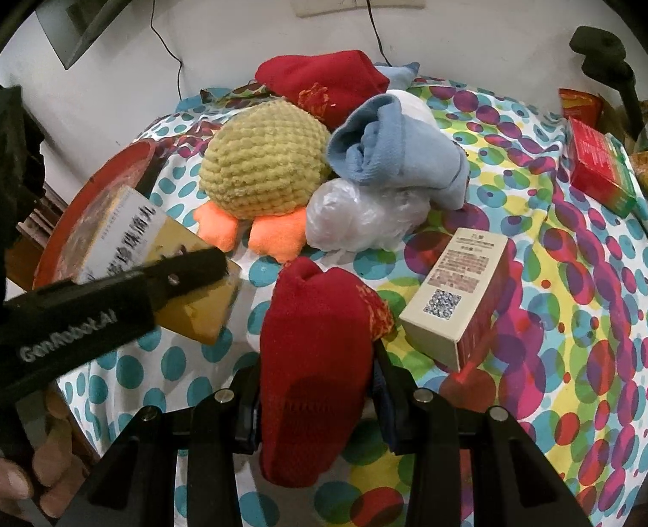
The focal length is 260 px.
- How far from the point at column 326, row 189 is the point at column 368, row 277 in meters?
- Roughly 0.056 m
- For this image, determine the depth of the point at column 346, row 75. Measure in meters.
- Roughly 0.144 m
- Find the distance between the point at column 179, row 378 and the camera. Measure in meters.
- Roughly 0.142 m
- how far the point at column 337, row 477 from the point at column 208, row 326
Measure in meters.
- Roughly 0.104 m
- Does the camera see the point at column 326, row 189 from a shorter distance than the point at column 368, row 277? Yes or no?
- Yes
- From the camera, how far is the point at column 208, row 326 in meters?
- Roughly 0.133 m
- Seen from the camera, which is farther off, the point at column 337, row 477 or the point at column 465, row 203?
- The point at column 465, row 203
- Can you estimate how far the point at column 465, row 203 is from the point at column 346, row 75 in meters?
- Roughly 0.120 m
